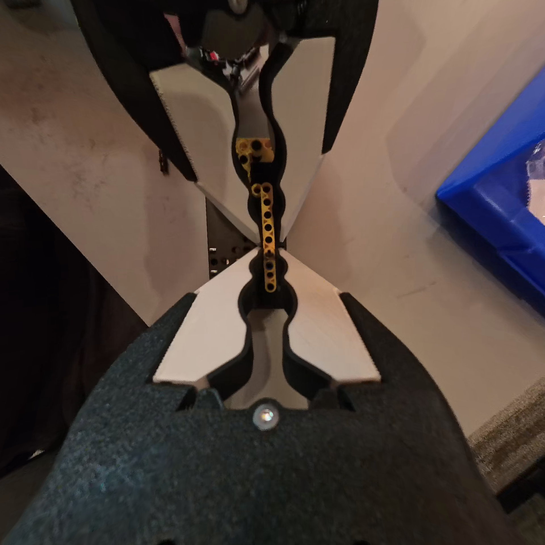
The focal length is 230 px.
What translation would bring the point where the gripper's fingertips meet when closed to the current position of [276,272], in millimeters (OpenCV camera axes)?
(3, 14, 3)

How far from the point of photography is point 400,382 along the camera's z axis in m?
0.063

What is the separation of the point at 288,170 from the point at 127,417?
0.112 metres

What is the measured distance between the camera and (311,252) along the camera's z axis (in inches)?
7.60

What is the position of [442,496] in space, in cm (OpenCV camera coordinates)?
(3.1, 4.0, 4.1)

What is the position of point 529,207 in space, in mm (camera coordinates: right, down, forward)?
(209, -53, 186)

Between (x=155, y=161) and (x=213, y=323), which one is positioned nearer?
(x=213, y=323)

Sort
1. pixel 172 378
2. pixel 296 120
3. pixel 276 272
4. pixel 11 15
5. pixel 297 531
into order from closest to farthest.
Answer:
pixel 297 531, pixel 172 378, pixel 296 120, pixel 276 272, pixel 11 15

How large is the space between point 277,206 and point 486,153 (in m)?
0.142

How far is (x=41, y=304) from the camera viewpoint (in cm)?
24.2

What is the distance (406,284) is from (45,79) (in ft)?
1.106

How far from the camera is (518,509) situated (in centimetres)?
98.8

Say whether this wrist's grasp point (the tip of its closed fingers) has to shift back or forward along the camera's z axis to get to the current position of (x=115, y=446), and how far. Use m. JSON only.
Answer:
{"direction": "back", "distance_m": 0.103}

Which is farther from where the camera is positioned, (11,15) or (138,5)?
(11,15)

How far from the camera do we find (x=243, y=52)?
94 mm

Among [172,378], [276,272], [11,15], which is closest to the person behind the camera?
[172,378]

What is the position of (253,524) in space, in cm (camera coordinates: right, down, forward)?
(-0.3, 4.2, 3.8)

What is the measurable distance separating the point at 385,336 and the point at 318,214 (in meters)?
0.135

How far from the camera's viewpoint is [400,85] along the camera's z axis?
18.7 cm

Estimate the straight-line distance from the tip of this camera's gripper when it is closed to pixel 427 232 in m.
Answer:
0.139

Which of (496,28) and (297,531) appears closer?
(297,531)

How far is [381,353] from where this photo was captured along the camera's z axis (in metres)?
0.072

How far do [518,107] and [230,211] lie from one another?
0.220m

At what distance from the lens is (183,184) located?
188 millimetres

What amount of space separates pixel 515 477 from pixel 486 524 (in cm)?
161.4

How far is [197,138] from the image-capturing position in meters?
0.094

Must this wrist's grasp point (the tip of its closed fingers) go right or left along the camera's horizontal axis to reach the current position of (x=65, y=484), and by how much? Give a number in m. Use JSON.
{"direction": "left", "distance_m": 0.041}
